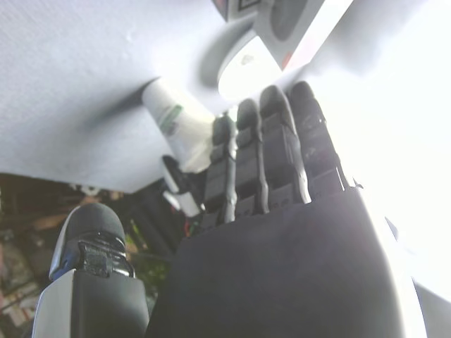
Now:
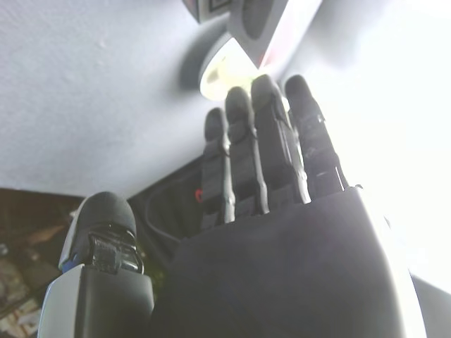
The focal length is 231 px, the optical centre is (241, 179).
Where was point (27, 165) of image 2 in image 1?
[44, 154]
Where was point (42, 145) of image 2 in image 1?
[61, 135]
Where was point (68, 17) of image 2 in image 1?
[99, 10]
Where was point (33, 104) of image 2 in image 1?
[56, 95]
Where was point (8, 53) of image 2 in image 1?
[37, 43]
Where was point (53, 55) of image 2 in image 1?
[80, 47]
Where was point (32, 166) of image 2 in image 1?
[49, 155]
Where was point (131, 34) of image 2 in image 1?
[157, 29]
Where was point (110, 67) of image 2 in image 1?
[133, 62]
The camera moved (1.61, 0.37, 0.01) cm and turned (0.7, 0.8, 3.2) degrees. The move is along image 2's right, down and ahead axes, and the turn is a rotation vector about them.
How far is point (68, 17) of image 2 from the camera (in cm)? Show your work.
In image 1: (99, 10)
Lens distortion: small
Corrected for the turn = (99, 10) rotated by (-0.7, -0.8, -3.2) degrees = (87, 21)
Shift in x = 87 - 68 = 19 px
Pixels from centre = 87 - 241 = -154 px
Depth = (focal length × move right - pixels from centre × move ahead) / shift = (231 × 1.61 - (-154) × 0.01) / 19 = (371.91 - (-1.54)) / 19 = 373.45 / 19 = 19.7 cm
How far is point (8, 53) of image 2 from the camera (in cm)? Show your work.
In image 1: (37, 43)
Lens distortion: too large to triangulate
Estimated depth ≈ 18.0 cm
